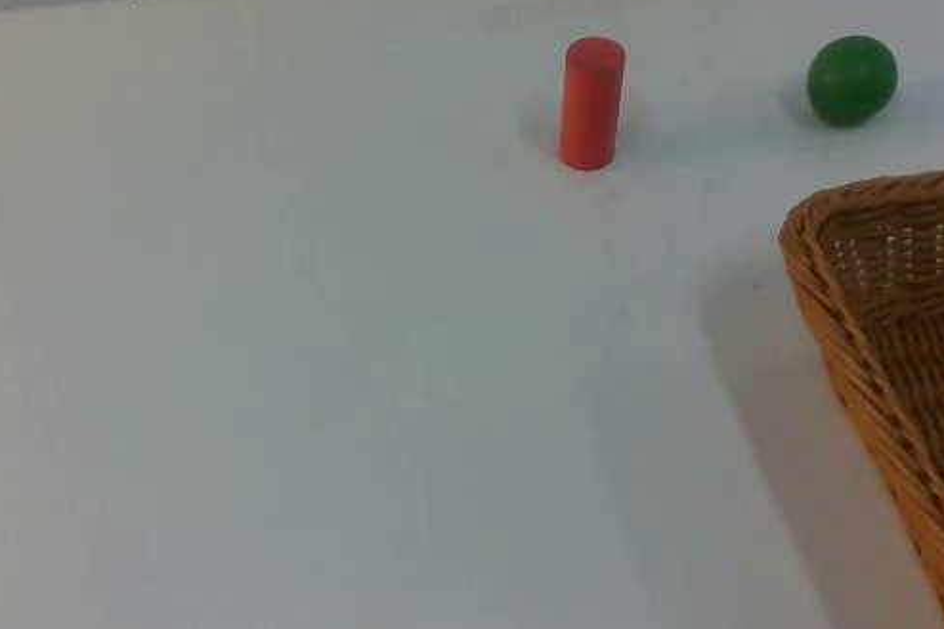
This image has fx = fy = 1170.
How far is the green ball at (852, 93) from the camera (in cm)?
58.5
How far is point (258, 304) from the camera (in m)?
0.57
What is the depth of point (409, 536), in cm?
47.8
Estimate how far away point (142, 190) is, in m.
0.63
